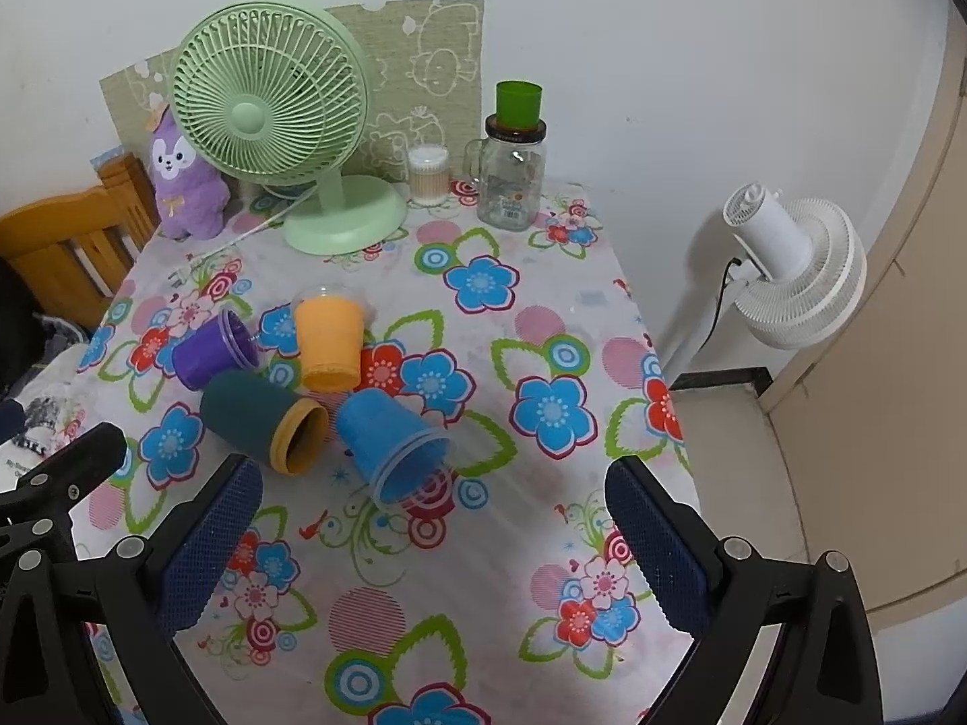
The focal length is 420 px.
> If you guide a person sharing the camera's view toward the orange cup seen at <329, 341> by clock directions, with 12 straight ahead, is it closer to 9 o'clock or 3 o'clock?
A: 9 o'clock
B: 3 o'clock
A: 9 o'clock
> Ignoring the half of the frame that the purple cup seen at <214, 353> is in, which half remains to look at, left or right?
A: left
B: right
B: right
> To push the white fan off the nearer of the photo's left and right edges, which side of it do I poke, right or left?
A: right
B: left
B: left
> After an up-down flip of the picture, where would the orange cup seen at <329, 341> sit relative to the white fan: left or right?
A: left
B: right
A: left
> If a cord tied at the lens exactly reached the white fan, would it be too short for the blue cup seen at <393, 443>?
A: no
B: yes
A: no
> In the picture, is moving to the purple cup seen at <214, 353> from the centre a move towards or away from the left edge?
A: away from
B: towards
B: towards
